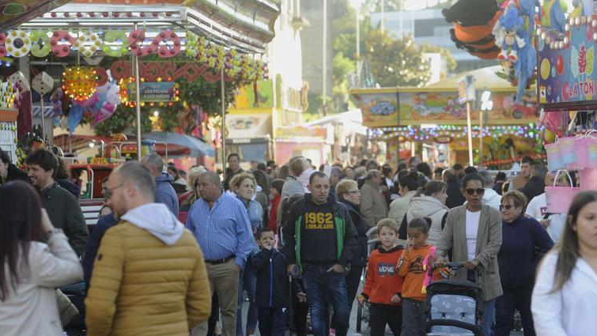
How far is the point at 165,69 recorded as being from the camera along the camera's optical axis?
2080cm

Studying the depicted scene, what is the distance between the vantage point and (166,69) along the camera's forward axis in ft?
68.1

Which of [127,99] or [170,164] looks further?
[127,99]

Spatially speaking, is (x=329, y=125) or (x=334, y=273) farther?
(x=329, y=125)

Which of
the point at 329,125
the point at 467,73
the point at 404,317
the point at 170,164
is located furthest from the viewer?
the point at 329,125

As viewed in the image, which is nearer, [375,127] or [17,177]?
[17,177]

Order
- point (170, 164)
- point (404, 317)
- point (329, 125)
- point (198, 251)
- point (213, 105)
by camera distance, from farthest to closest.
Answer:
point (329, 125), point (213, 105), point (170, 164), point (404, 317), point (198, 251)

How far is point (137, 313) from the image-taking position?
18.3 feet

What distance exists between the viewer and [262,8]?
71.3 ft

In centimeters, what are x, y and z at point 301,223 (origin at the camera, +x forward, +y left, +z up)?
(1066, -3, -51)

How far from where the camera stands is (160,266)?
5.61m

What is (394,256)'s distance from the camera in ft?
32.6

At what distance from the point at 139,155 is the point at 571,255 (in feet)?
34.4

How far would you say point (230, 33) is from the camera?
1990 centimetres

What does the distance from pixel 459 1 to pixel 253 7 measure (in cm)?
378

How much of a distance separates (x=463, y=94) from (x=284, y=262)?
18.3 m

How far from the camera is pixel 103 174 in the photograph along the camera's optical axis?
1771 cm

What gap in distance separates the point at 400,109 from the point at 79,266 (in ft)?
111

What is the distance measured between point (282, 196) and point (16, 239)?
27.6 feet

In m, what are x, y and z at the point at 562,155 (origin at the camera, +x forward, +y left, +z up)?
(9.95, -2.28, 0.11)

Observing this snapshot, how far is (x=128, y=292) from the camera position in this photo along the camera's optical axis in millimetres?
5589

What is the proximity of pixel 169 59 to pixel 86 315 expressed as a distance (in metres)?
16.2

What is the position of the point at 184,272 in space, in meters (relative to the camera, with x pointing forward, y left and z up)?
(5.72, 0.56, -0.52)
